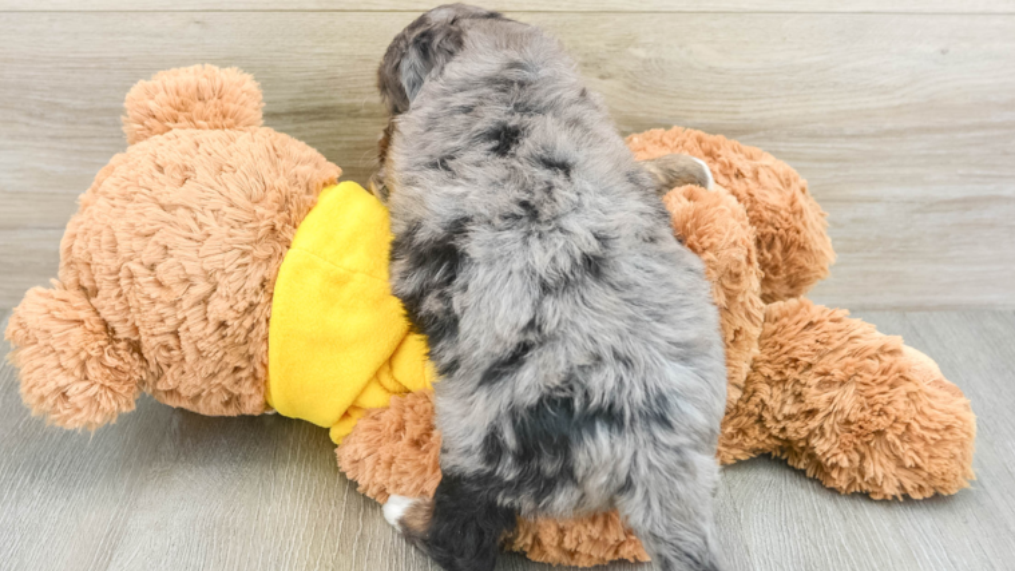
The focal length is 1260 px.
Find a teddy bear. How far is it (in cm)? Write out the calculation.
Position in the image: (347, 360)
Edge pixels: (66, 260), (962, 393)
Apparent size = √((962 - 66)² + (393 - 260)²) = 906 px
Physical size ≈ 43.0 cm
Distance = focal length × physical size / apparent size = 1260 × 43.0 / 906 = 59.8 cm
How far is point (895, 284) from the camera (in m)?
0.766
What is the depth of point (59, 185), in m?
0.721
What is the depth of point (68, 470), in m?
0.626
